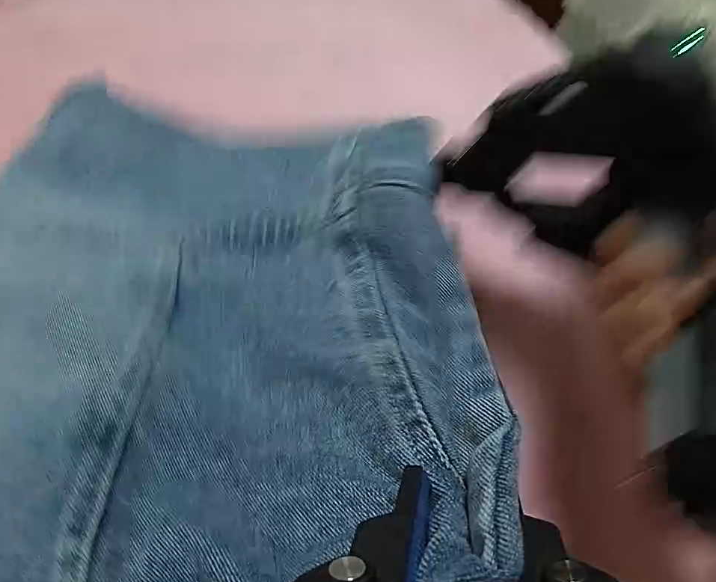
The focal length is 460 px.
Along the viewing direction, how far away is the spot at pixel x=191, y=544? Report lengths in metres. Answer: Roughly 0.111 meters from the viewpoint.
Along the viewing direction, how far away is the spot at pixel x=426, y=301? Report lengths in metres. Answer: Roughly 0.165 meters from the viewpoint.
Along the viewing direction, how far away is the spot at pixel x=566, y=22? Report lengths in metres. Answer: Roughly 1.364 meters from the viewpoint.
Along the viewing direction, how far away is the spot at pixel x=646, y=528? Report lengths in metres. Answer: Roughly 0.164 meters from the viewpoint.
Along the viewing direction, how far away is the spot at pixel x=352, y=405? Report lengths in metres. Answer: Roughly 0.142 meters from the viewpoint.
